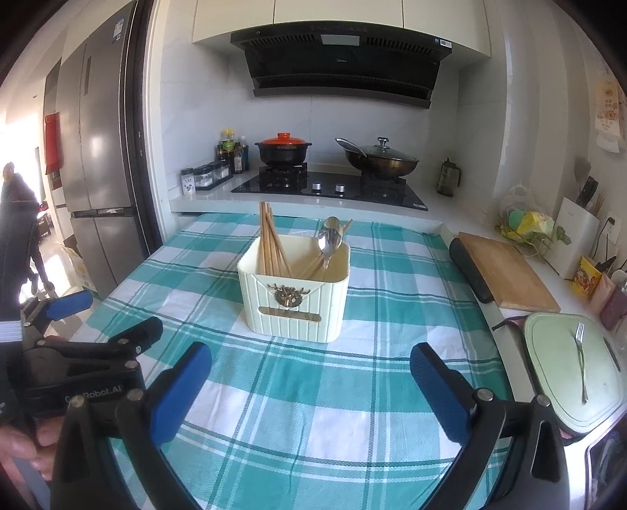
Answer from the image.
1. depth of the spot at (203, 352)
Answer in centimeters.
about 10.7 centimeters
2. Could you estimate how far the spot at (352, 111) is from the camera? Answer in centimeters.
about 103.3 centimeters
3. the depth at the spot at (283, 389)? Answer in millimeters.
about 311 millimeters
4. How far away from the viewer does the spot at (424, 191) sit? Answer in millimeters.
about 1046 millimeters
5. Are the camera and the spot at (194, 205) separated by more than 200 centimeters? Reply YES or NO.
NO
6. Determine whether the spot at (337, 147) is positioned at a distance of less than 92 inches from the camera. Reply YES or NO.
YES
